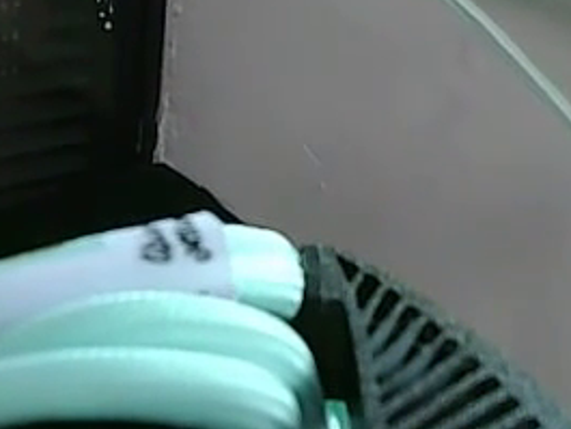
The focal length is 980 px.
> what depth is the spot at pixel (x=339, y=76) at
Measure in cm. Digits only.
54.3
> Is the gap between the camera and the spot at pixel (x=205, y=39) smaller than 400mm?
Nope
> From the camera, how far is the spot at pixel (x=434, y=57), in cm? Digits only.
48.3
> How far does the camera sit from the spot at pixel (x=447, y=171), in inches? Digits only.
20.0
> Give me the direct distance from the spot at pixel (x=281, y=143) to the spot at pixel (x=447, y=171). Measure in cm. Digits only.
13.1
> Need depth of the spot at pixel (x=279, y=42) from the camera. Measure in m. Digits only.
0.570
